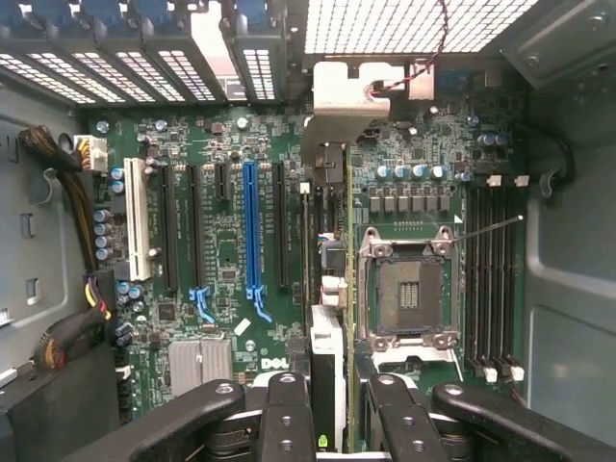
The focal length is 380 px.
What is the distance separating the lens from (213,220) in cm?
27.8

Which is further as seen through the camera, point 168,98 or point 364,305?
point 364,305

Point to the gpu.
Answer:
(328,288)

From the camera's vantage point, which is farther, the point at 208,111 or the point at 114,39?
the point at 208,111

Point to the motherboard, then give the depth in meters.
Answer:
(231, 288), 0.282 meters

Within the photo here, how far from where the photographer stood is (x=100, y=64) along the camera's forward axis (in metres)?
0.191

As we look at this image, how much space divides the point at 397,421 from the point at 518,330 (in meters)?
0.253

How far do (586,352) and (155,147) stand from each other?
0.318 meters

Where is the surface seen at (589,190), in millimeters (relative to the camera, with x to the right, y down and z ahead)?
(175, -28, 232)

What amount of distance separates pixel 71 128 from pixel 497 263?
1.058ft

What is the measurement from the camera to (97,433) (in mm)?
239

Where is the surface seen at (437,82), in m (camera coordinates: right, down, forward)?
(0.095, -0.112, 0.273)

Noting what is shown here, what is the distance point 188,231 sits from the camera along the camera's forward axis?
0.277m

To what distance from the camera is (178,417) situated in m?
0.088

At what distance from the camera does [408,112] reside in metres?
0.278

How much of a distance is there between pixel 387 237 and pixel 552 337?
0.135 m

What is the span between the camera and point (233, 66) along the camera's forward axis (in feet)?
0.670

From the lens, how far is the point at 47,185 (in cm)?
23.0

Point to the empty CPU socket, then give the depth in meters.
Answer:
[405,294], 0.286 meters

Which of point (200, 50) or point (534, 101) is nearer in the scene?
point (200, 50)
